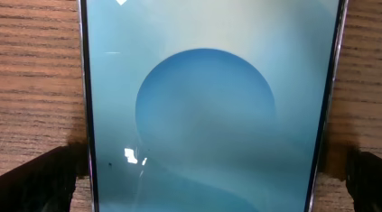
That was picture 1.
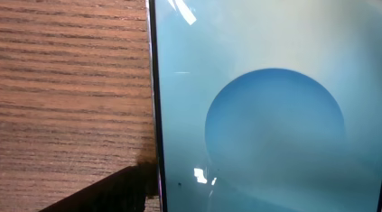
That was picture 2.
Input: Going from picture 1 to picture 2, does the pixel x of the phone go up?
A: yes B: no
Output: A
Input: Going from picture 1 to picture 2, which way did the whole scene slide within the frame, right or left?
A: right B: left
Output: A
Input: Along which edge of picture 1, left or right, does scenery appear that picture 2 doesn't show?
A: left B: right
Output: B
